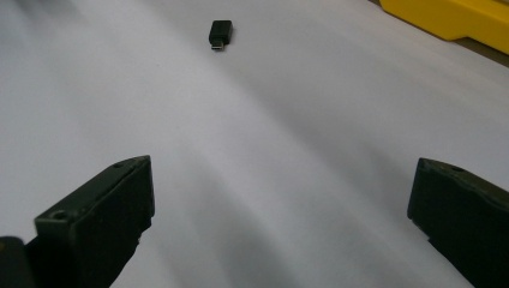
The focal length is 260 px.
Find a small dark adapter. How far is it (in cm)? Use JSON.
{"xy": [221, 30], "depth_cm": 18.6}
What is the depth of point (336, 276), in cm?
11.0
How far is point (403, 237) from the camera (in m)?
0.116
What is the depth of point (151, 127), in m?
0.159
